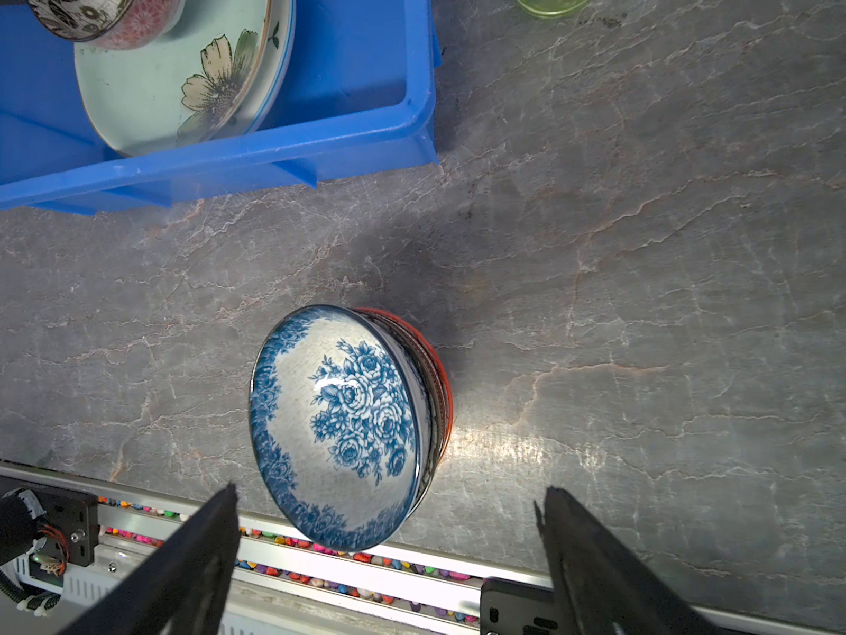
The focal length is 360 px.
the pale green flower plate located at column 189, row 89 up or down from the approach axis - Up
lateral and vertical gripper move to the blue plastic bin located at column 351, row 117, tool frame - 2 centimetres to the left; 9 centimetres up
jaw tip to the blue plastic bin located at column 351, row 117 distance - 17 centimetres
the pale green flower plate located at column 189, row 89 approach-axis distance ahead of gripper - 27 centimetres
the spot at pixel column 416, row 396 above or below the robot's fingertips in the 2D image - Above
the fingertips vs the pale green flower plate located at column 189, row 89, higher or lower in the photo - Lower
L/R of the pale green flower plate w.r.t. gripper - Left
